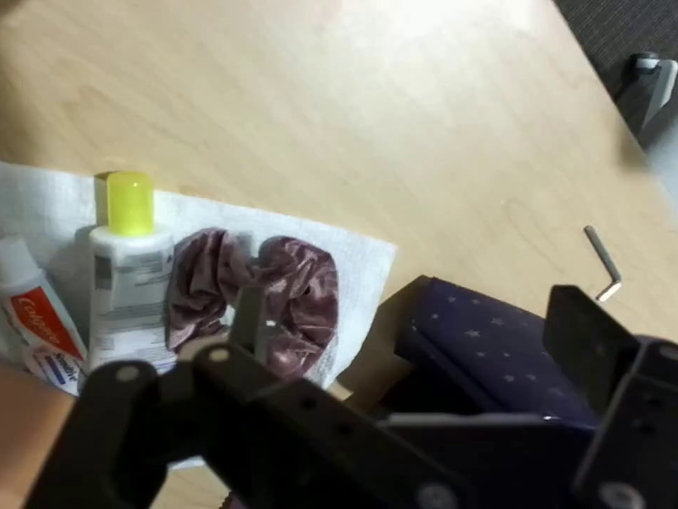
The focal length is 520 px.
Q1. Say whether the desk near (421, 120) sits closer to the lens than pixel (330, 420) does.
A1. No

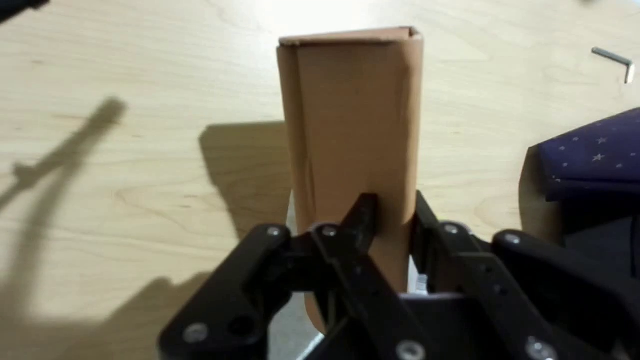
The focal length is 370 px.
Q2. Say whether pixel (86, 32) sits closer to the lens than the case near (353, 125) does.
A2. No

